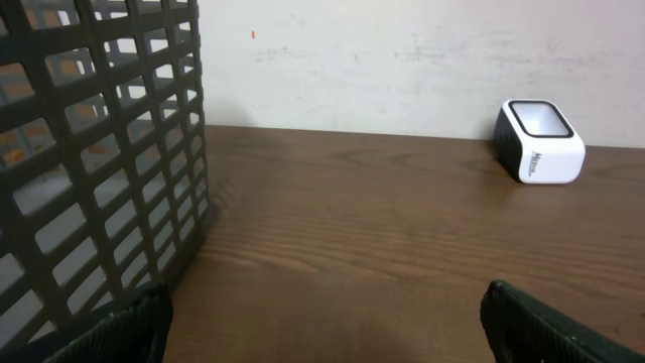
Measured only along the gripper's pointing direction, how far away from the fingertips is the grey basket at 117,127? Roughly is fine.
roughly 11 centimeters
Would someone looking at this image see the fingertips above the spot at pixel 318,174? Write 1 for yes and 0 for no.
0
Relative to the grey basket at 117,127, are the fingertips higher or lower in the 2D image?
lower
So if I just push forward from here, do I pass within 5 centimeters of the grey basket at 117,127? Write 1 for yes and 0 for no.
0
